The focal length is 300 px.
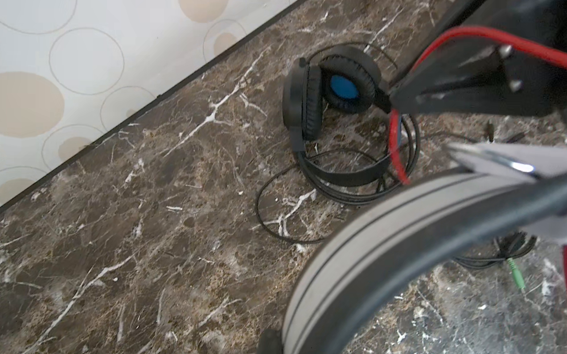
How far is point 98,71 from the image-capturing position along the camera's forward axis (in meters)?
0.493

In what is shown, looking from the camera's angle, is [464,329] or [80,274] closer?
[464,329]

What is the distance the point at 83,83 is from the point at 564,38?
581mm

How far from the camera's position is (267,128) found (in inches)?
19.79

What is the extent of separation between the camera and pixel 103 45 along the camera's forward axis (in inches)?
18.67

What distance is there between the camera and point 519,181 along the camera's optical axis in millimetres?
61

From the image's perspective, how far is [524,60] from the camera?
0.461 ft

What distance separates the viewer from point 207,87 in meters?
0.555

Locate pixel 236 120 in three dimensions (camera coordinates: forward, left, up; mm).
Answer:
(517, 81, 92)

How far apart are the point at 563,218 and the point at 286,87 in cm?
38.4

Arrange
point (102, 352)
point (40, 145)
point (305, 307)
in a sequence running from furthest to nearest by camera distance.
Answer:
point (40, 145) > point (102, 352) > point (305, 307)

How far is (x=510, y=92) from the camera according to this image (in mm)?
156

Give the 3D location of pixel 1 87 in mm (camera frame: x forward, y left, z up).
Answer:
(423, 392, 117)

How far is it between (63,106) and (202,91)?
220 millimetres

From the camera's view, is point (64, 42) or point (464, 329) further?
point (64, 42)

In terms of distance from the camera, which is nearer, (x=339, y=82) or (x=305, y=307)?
(x=305, y=307)

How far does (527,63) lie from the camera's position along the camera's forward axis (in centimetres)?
14.1

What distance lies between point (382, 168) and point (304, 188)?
115mm

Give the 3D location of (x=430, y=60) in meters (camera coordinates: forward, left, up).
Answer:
(0.164, -0.081, 0.060)

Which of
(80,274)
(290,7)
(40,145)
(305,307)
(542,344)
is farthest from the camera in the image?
(290,7)

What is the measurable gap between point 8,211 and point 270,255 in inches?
17.11

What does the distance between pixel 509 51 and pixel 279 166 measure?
352 millimetres

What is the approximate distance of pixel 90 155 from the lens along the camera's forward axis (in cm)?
52.0
